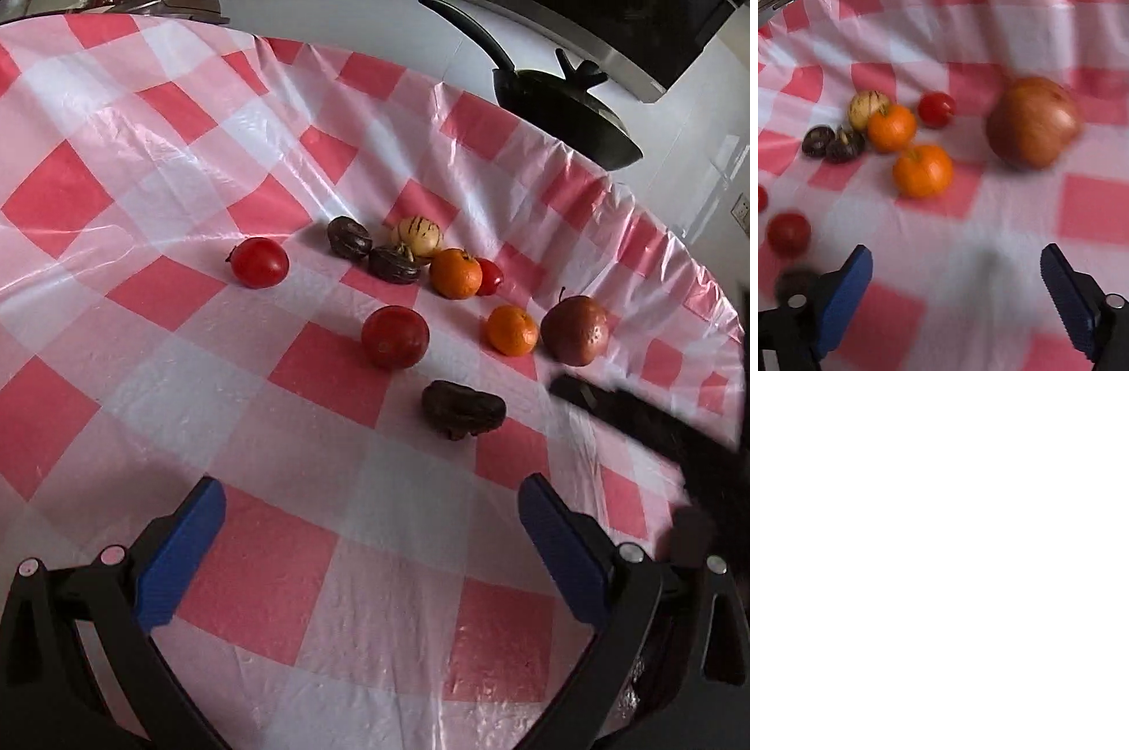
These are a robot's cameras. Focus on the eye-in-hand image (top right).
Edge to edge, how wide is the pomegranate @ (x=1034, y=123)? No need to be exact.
5 centimetres
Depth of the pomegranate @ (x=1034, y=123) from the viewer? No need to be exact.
14 centimetres
